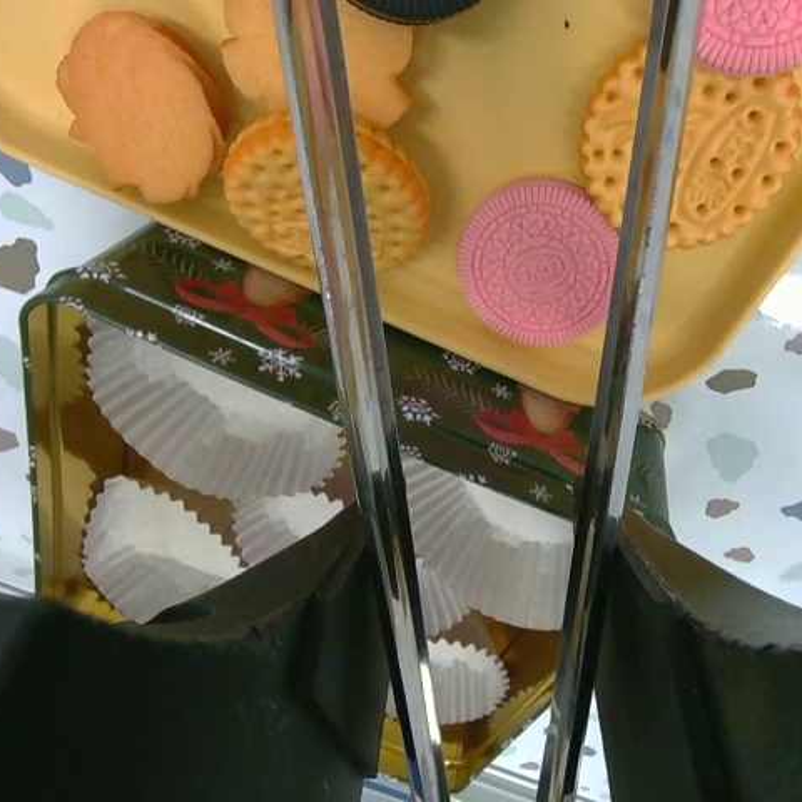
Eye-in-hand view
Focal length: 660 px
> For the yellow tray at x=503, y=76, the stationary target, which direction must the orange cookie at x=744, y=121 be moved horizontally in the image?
Left
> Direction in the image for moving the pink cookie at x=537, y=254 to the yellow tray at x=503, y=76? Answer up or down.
Up
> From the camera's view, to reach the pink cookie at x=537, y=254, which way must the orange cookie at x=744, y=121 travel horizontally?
Left
